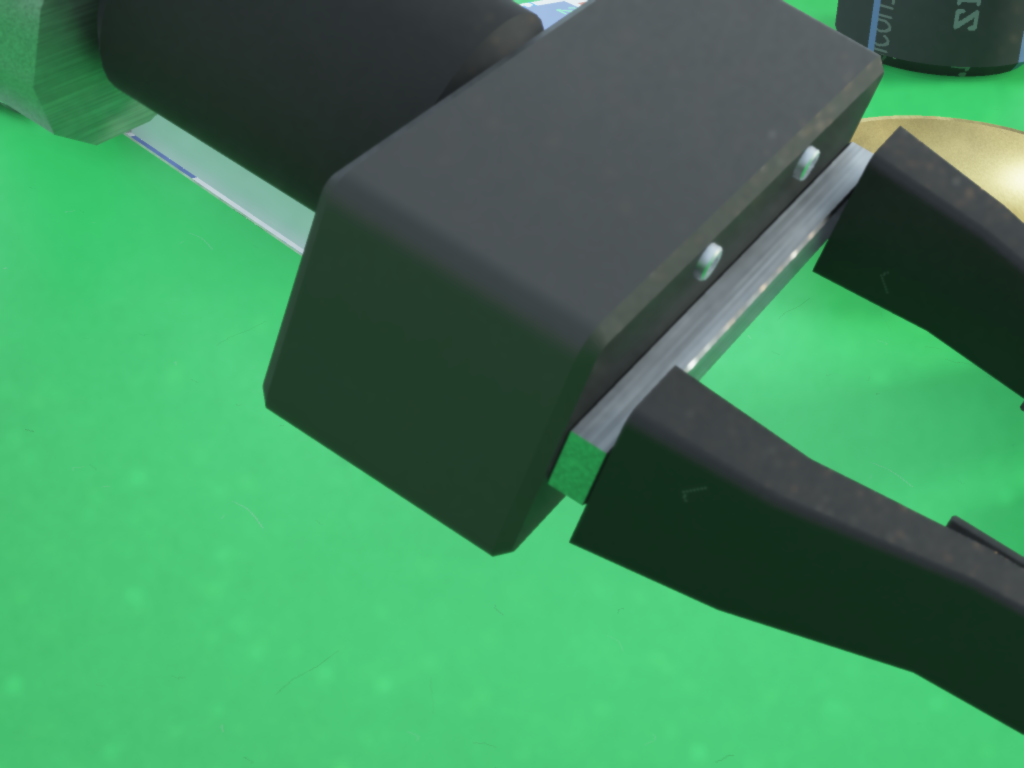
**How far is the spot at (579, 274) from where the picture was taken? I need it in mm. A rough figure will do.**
238

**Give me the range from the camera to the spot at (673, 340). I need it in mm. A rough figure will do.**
260

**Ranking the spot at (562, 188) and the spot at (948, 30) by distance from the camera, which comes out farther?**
spot at (948, 30)

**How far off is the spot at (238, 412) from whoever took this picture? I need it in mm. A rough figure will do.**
545

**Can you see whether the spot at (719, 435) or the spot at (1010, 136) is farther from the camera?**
spot at (1010, 136)

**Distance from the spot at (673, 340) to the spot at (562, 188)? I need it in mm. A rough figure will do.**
25

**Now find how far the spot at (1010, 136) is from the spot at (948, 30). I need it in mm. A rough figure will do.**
129

